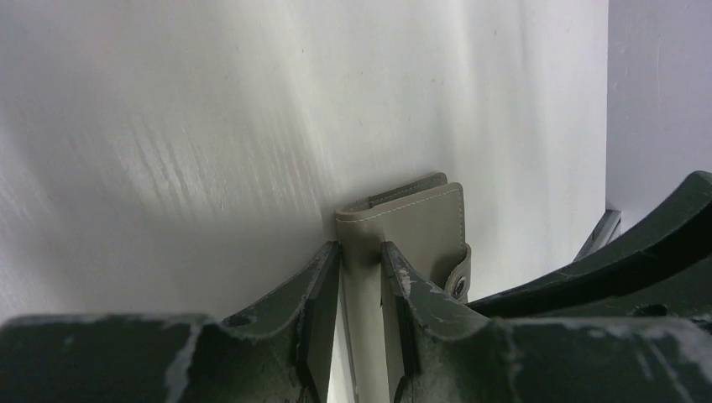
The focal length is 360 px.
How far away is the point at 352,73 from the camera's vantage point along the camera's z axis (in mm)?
148

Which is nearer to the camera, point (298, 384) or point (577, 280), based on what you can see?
point (298, 384)

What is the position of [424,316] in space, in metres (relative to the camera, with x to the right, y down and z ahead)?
(0.013, 0.023, 0.073)

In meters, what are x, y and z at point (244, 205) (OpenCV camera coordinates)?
(-0.039, 0.001, 0.122)

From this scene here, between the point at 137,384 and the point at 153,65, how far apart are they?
0.095m

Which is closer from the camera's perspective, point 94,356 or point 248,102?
point 94,356

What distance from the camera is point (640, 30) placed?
0.438m

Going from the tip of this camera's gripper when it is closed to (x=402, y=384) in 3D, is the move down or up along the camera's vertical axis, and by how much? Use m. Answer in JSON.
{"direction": "down", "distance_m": 0.023}

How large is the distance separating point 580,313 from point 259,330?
12.2 centimetres

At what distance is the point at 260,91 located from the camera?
122 mm

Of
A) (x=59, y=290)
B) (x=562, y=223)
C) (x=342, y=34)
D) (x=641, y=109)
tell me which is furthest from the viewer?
(x=641, y=109)

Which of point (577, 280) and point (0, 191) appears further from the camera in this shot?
point (577, 280)

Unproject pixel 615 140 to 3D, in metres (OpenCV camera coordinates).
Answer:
(0.361, -0.089, 0.512)

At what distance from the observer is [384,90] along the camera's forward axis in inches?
6.40

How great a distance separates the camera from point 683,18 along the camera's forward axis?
1.348ft

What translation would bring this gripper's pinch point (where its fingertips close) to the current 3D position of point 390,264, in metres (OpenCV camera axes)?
(0.011, 0.001, -0.035)

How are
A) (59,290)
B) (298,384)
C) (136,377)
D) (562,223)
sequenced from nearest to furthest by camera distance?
1. (136,377)
2. (298,384)
3. (59,290)
4. (562,223)

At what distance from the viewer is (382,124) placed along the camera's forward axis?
0.164m

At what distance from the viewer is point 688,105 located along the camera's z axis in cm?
44.3

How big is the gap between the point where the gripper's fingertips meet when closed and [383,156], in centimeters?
4.5

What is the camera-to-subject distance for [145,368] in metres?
0.030

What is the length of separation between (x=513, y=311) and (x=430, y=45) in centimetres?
13.2

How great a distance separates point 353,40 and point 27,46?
10.2 centimetres

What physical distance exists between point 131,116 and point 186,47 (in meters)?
0.026

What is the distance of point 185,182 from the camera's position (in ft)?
0.354

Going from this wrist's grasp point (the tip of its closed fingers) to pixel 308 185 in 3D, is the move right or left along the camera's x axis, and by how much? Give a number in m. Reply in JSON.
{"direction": "left", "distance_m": 0.018}

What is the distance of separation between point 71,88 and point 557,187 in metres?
0.355
